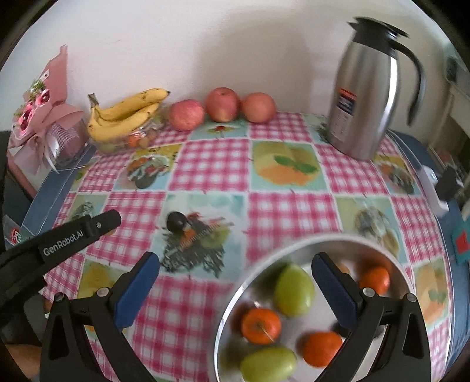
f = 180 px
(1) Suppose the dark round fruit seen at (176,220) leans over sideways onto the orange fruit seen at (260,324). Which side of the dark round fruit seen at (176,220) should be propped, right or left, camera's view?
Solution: Right
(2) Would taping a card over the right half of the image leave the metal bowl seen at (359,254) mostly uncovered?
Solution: No
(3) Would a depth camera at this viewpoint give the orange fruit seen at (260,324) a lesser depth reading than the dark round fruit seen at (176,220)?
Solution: Yes
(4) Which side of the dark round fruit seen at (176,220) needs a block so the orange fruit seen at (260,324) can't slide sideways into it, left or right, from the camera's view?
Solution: Right
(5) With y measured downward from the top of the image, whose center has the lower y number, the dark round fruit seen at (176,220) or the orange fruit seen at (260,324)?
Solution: The dark round fruit
